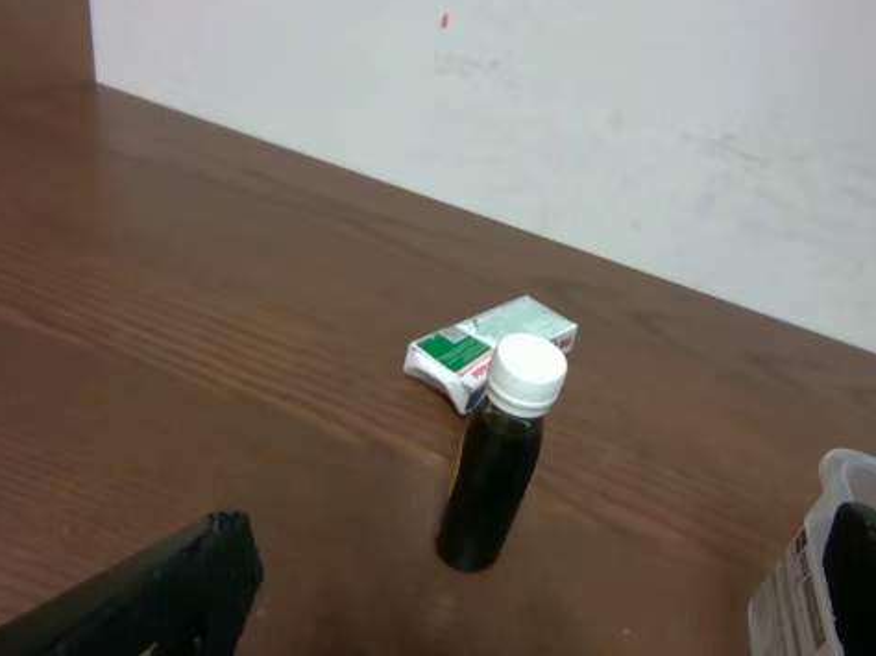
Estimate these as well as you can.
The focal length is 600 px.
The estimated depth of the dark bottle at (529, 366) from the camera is 232 millimeters.
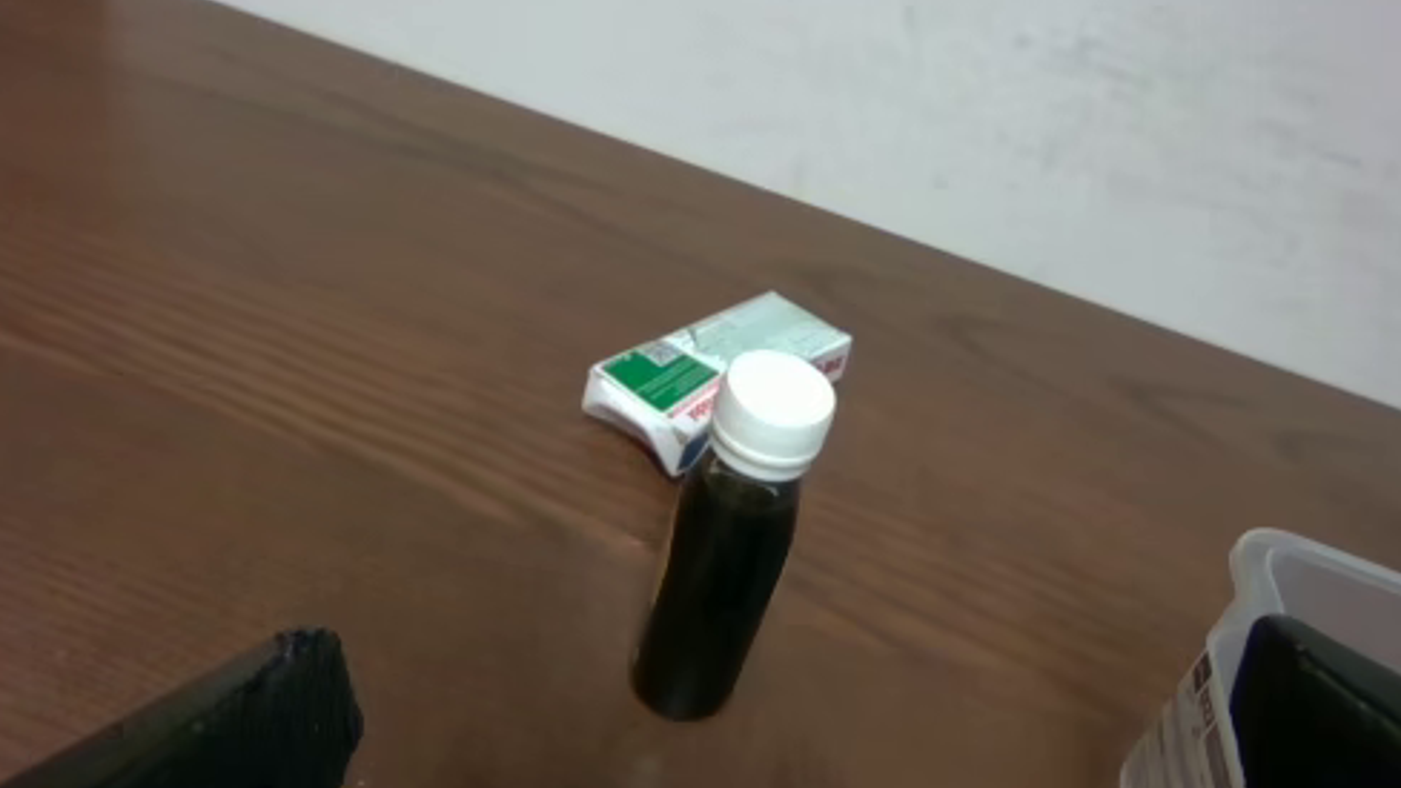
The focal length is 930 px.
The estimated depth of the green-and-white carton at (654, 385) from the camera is 359 millimeters.
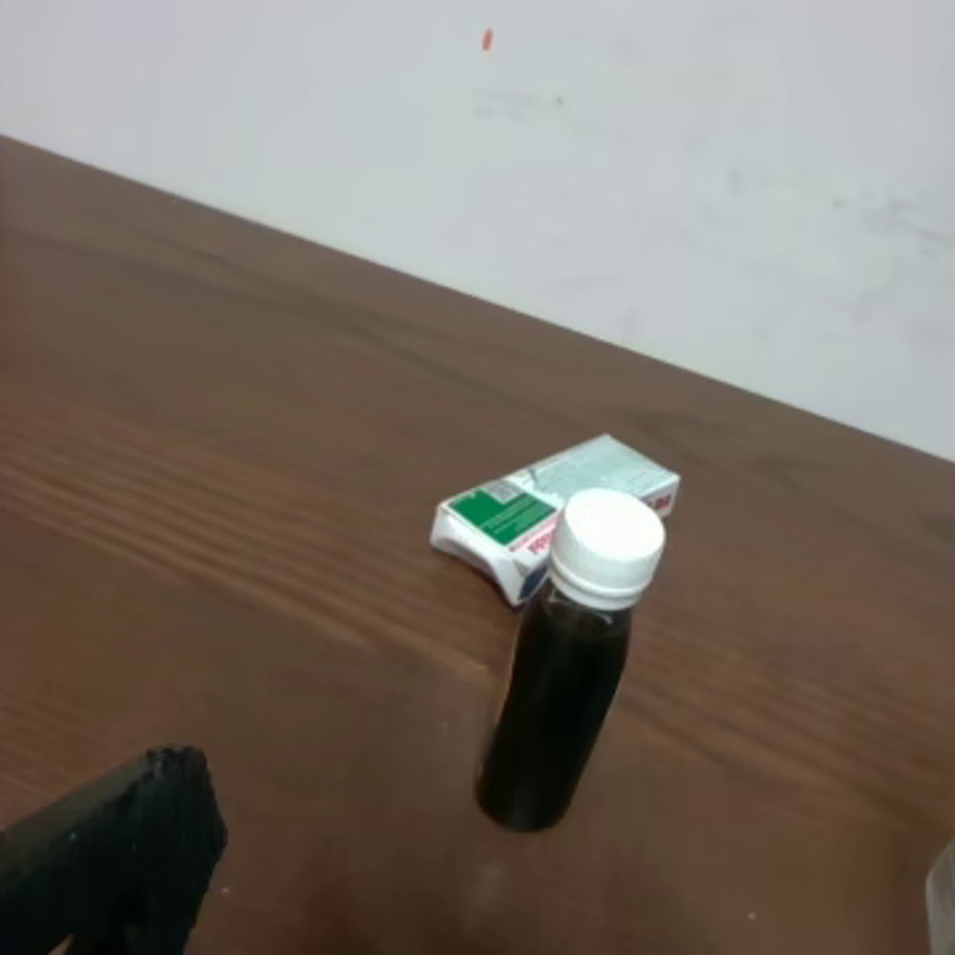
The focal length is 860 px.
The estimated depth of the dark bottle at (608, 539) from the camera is 231 millimeters.
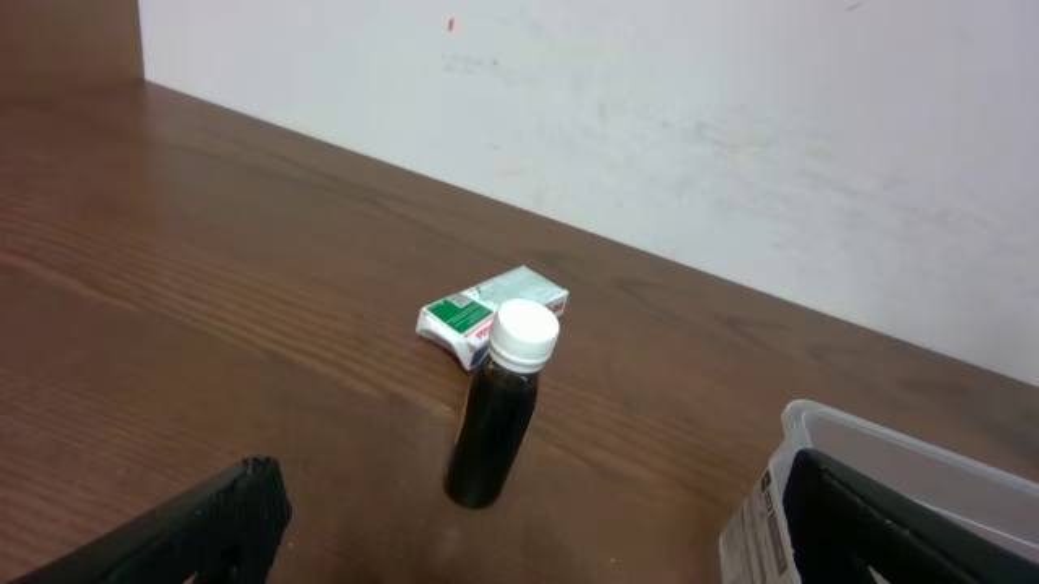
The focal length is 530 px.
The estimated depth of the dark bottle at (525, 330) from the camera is 231 millimeters.
